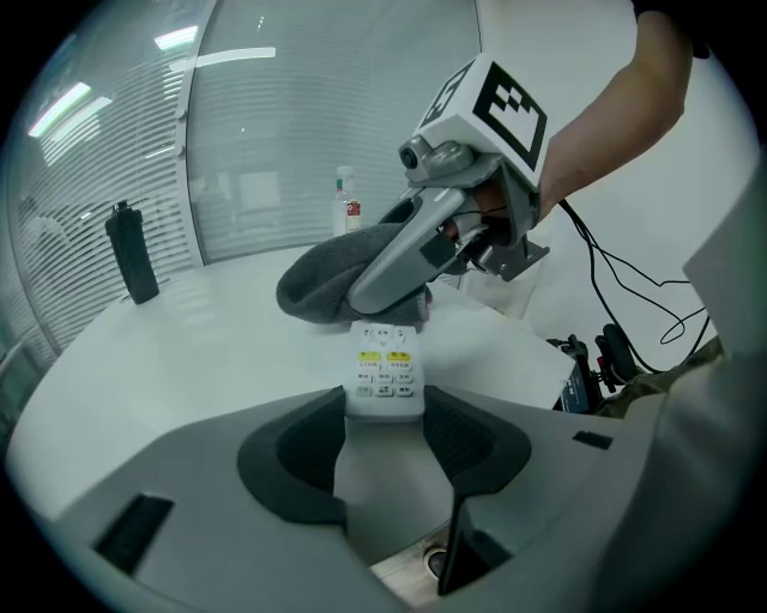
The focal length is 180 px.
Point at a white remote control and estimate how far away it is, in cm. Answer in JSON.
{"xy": [385, 374], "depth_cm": 10.2}
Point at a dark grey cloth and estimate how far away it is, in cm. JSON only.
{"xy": [315, 281], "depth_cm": 12.3}
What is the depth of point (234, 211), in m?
0.38
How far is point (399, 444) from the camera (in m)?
0.09
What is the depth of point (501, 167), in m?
0.07
